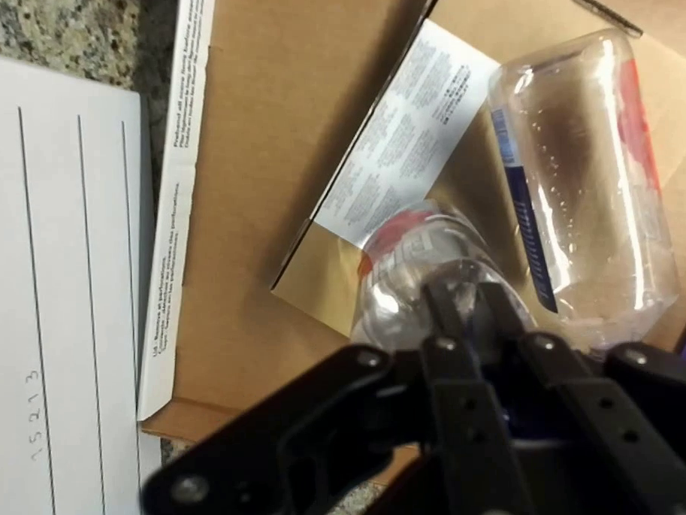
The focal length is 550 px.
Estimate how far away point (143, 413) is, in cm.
34.7
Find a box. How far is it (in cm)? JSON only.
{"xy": [299, 70], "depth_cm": 33.1}
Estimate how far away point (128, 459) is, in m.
0.34
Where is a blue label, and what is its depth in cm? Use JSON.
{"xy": [506, 143], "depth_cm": 26.6}
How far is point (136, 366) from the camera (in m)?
0.34
